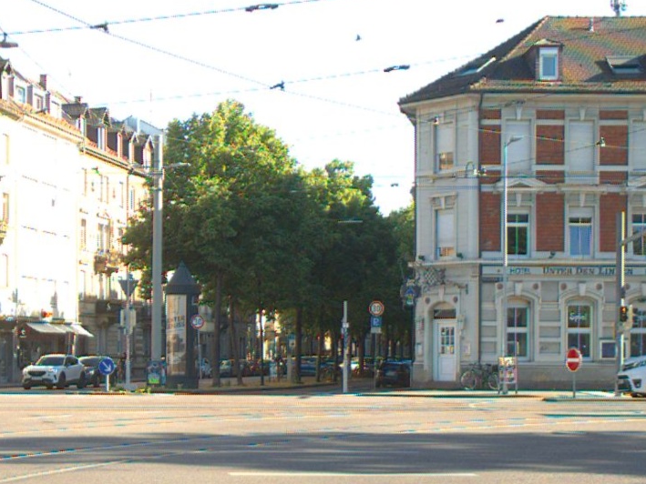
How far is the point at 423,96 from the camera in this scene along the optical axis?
6045cm

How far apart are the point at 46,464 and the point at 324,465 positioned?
3.43 m

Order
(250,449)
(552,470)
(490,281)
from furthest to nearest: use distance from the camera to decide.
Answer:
(490,281), (250,449), (552,470)

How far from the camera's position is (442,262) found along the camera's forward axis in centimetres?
5959

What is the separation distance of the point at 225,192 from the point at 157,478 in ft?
173

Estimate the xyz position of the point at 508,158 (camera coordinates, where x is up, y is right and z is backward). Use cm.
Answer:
(309, 726, -5951)

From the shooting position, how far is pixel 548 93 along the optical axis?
194 ft

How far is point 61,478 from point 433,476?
4275 mm

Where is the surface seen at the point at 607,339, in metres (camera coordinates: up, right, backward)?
(-3.72, 11.10, -59.23)

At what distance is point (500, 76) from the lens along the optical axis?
6001 cm

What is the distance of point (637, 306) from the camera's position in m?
59.8

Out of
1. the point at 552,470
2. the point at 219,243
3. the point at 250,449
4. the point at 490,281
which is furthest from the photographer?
the point at 219,243

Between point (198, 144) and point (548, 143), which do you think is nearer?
point (548, 143)

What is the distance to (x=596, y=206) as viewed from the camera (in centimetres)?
5959

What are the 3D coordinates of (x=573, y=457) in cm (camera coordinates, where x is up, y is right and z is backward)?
(-274, 332, -1992)

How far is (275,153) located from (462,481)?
54.7 m

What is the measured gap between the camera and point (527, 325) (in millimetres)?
59268

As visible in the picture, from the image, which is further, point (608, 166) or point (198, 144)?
point (198, 144)

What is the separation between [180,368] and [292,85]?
41693 millimetres

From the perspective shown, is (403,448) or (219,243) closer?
(403,448)

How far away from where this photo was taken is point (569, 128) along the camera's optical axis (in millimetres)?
59735

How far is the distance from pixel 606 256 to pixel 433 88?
9.48 meters

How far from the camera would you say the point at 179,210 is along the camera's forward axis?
67.8 metres
